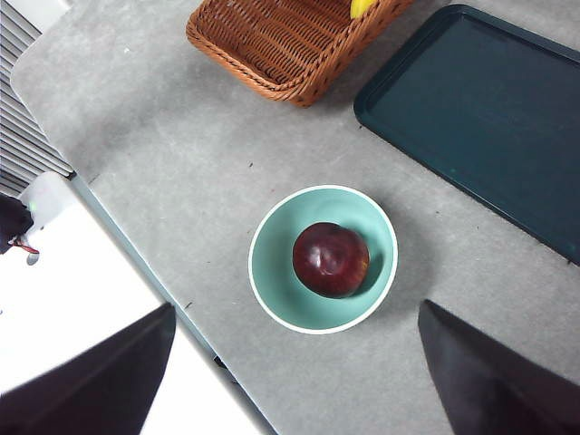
How far does the hand have to reach forward to get level with the wicker basket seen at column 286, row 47? (Unit: m) Answer: 0.409 m.
The dark maroon plum is on the left or the right of the end effector? Answer: Right.
How should I move — left/right, up/down — so the gripper aims at the dark tray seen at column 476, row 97? (Unit: m) Answer: Right: 0.166 m; up: 0.037 m.
Left or right of the gripper: the wicker basket? Answer: Left.
Give me the side offset to the teal bowl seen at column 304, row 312, measured from the fingertips. (Unit: m) Answer: Right: 0.006 m.
The dark maroon plum — how far ahead of the fingertips along the approach axis? (Unit: m) Answer: 0.177 m.
What is the projected distance from the fingertips to the teal bowl along the approach direction? (Unit: m) Answer: 0.181 m.
Checking: how far is the dark tray from my camera right now? (Unit: m) Answer: 0.382 m.
